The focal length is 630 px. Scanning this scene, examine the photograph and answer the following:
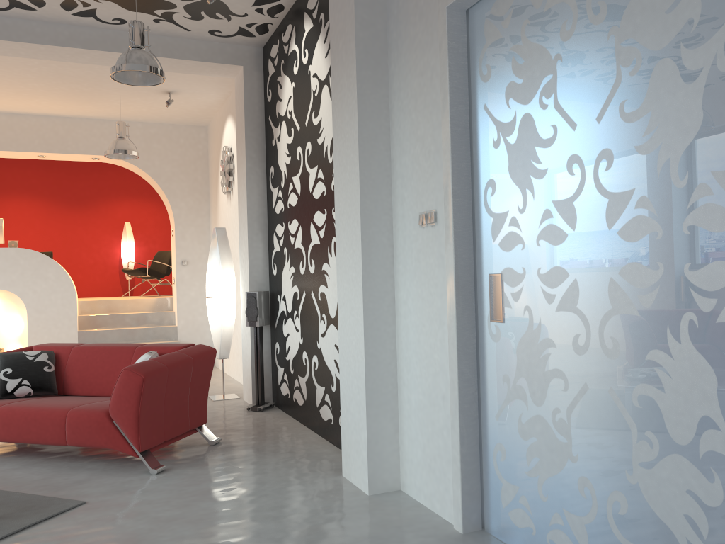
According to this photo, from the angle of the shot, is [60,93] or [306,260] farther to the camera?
[60,93]

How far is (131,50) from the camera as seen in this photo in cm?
447

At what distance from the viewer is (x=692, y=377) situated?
6.26ft

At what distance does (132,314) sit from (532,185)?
7.62m

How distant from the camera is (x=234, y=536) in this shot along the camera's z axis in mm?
2979

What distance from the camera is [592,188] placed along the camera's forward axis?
2.27 meters

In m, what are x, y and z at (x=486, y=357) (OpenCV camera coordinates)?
(0.58, 0.40, 2.91)

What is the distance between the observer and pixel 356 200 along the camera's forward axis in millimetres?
3549

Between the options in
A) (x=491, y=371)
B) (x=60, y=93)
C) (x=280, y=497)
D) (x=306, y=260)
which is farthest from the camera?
(x=60, y=93)

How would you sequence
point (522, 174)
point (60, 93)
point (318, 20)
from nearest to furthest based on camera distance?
point (522, 174)
point (318, 20)
point (60, 93)

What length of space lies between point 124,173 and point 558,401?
422 inches

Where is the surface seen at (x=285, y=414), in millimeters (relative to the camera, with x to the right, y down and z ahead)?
(-691, 1284, 5651)

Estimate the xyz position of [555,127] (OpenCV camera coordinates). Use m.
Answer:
(0.75, -0.56, 2.44)

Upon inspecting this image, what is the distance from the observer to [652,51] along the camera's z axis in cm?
201

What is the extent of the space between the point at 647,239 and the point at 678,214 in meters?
0.14

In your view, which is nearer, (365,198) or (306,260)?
(365,198)

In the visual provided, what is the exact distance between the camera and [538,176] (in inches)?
100

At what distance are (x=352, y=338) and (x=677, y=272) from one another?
80.2 inches

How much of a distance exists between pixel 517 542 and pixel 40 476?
3029mm

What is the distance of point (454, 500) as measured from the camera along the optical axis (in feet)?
9.79

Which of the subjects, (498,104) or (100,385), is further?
(100,385)

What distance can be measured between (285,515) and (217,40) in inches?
177

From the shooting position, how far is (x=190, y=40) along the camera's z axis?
5.90 meters
